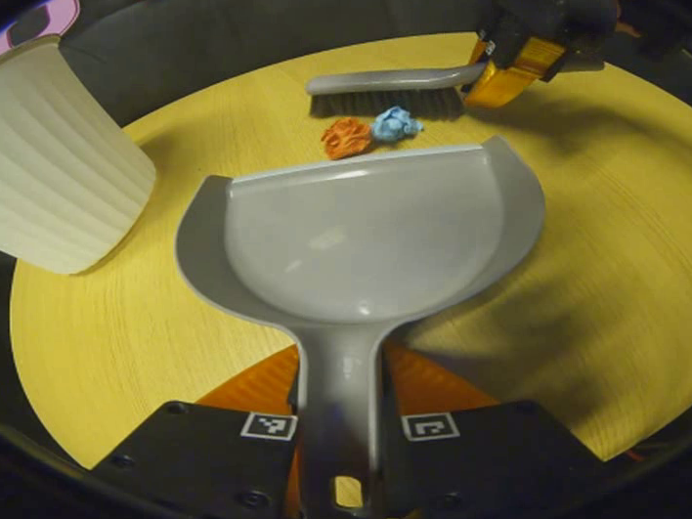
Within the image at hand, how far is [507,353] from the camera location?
147 millimetres

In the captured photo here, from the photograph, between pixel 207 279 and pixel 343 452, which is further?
pixel 207 279

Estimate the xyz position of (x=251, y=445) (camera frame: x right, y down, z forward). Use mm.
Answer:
(-25, 57, 66)

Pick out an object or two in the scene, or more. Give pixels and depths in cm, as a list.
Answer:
- dustpan [360,236]: 18.8 cm

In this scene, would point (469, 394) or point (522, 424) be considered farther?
point (469, 394)

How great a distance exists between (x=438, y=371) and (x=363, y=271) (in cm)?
8.3

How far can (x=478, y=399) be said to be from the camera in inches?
3.63

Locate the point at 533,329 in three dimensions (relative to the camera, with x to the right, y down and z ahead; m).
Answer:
(0.106, 0.048, 0.149)

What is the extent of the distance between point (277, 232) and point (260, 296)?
51mm

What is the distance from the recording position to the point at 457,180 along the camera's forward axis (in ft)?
0.630

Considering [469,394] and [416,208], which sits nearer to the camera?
[469,394]

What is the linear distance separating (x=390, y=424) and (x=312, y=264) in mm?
121

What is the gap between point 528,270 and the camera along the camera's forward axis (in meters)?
0.167

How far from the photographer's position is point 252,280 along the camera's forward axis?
0.185 m

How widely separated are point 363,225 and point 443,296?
2.77 inches

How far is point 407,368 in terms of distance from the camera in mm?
116

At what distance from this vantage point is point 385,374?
112 mm

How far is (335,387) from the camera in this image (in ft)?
0.373
